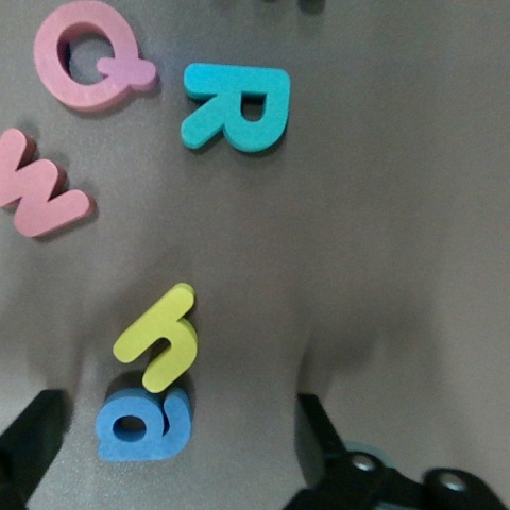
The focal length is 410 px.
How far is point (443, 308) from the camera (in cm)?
14.6
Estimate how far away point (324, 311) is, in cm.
14.6
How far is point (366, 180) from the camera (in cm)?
14.1
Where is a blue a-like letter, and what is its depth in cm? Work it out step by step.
Location: (145, 423)
Edges: (94, 425), (190, 423)
Size in pixels = sqrt((190 - 94)^2 + (425 - 423)^2) = 96 px
Real size ≈ 3.3 cm
Depth = focal length * real size / size in pixels = 410 * 3.3 / 96 = 14.1 cm
